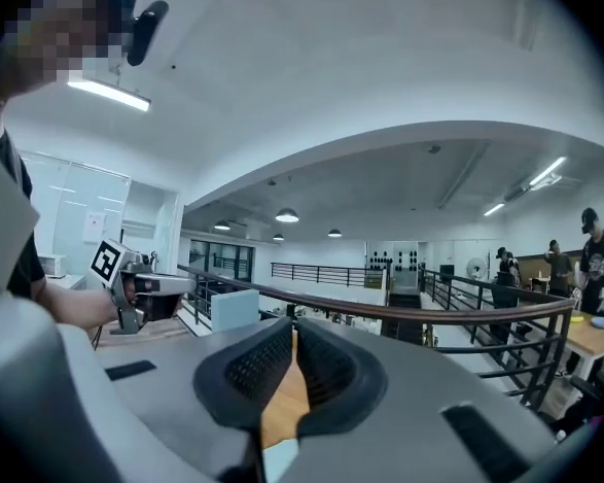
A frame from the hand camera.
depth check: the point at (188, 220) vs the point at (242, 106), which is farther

The point at (188, 220).

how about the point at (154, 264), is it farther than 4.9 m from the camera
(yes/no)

No.

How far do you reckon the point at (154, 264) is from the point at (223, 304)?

About 4.10 m.

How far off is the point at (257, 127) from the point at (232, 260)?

About 5.29 m.

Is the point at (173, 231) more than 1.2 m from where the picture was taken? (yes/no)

Yes.

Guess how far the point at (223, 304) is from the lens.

About 0.58 m.

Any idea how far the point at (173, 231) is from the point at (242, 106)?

About 2.33 m.

